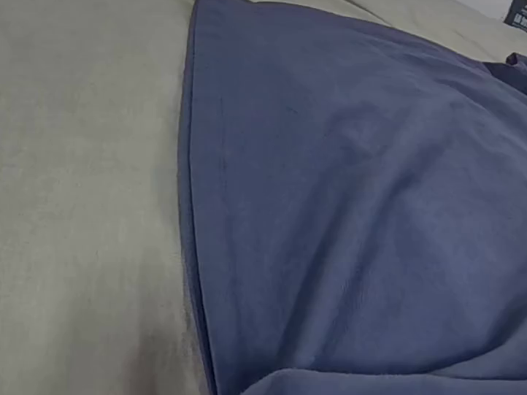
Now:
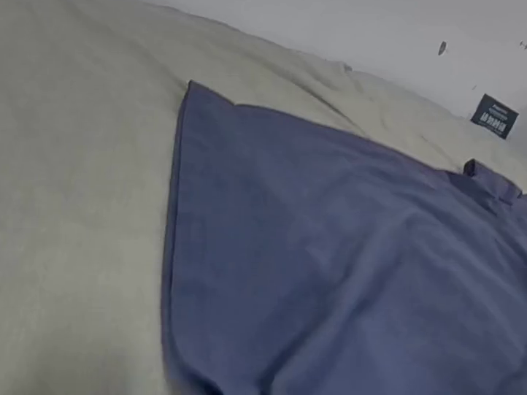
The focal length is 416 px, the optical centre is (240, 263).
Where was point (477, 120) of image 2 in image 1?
[510, 22]
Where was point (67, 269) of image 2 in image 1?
[72, 185]
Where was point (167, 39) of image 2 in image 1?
out of view
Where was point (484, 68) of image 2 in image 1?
out of view
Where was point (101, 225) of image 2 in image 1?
[109, 134]
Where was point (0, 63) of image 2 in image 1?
out of view
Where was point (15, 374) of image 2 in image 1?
[15, 309]
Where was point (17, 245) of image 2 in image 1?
[15, 168]
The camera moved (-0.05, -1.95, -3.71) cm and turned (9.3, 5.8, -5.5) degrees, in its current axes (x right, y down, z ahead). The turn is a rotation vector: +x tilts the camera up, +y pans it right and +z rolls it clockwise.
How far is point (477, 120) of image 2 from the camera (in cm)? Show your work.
In image 1: (510, 22)
Lens distortion: too large to triangulate
Depth by eye ~ 121.2 cm
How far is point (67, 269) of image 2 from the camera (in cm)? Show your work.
In image 1: (72, 185)
Lens distortion: too large to triangulate
Depth by eye ~ 22.3 cm
